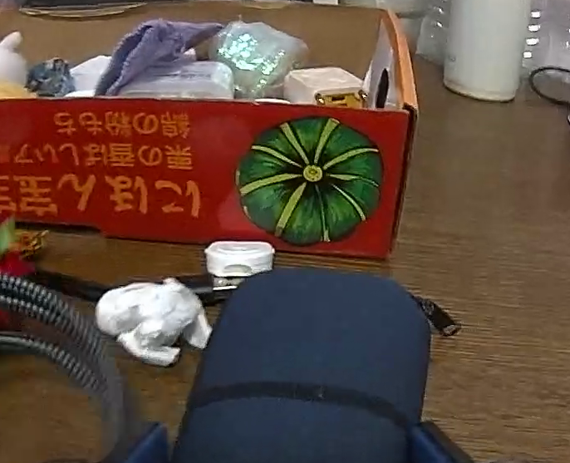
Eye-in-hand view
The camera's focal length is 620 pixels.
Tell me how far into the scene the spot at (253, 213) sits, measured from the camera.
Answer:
About 25.8 cm.
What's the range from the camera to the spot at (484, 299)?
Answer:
About 24.3 cm.
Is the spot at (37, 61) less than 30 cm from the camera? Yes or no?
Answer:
No.
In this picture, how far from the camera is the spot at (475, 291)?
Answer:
About 24.7 cm.
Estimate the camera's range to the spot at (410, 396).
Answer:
About 13.8 cm.
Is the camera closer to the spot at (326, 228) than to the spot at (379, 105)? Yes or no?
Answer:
Yes.
